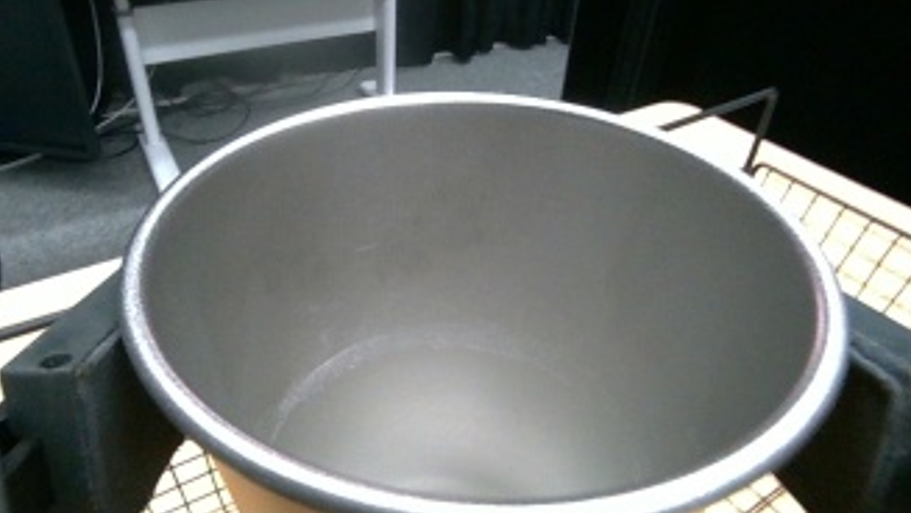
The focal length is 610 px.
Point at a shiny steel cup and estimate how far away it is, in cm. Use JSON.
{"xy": [486, 319], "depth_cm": 12.6}
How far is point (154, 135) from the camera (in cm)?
162.0
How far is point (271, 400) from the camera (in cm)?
10.4
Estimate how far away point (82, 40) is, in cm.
165.8
